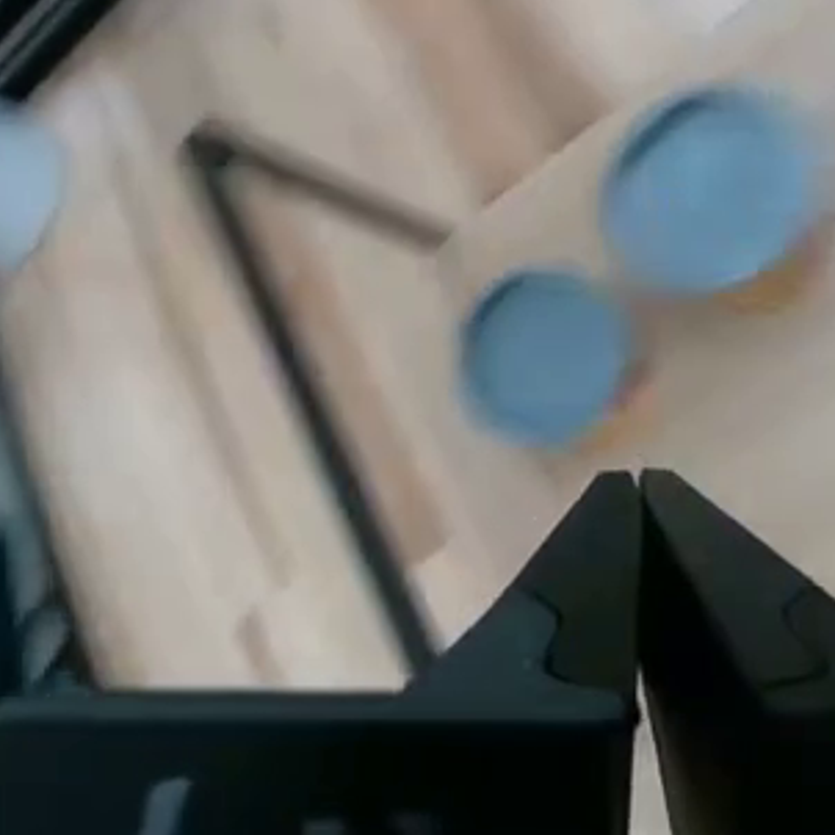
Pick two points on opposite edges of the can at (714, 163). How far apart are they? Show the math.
Real span ~ 6.7 cm
Edge pixels: (714, 87), (714, 297)
Apparent span = 297 - 87 = 210 px
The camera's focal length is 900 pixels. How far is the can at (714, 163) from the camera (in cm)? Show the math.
Distance from the camera = focal length * real span / apparent span = 900 * 6.7 / 210 = 28.7 cm
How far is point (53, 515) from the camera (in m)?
0.53
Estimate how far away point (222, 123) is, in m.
0.51
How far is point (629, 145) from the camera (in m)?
0.29
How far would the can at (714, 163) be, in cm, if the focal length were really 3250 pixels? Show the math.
Distance from the camera = focal length * real span / apparent span = 3250 * 6.7 / 210 = 103.7 cm
